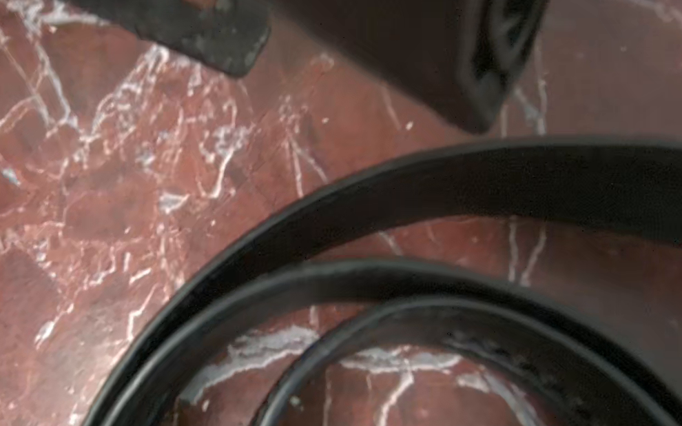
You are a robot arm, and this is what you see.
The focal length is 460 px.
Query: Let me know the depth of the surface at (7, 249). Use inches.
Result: 5.0 inches
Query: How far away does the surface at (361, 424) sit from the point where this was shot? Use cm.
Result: 11.3 centimetres
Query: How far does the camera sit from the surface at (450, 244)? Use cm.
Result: 13.1 centimetres
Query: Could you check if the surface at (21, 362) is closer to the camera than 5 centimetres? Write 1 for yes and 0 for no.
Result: 0
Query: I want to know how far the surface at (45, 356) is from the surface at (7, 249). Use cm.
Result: 3.7 centimetres
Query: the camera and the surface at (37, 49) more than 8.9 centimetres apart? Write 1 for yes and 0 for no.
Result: 1
